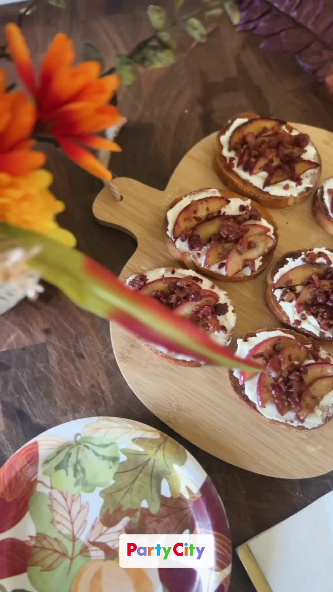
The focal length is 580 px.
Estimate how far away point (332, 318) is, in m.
0.38
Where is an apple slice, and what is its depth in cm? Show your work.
Position in the image: (286, 173)
Opposite edges: (264, 183), (317, 162)
Apparent span = sqrt((317 - 264)^2 + (183 - 162)^2) = 57 px
Physical span: about 4.0 cm
Depth = focal length * physical span / apparent span = 580 * 4.0 / 57 = 40.7 cm
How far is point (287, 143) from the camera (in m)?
0.41
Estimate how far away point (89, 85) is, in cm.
21.5
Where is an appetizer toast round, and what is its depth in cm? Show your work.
Position in the image: (221, 234)
Opposite edges: (166, 217), (273, 250)
Apparent span = sqrt((273 - 166)^2 + (250 - 217)^2) = 112 px
Physical span: about 7.4 cm
Depth = focal length * physical span / apparent span = 580 * 7.4 / 112 = 38.3 cm
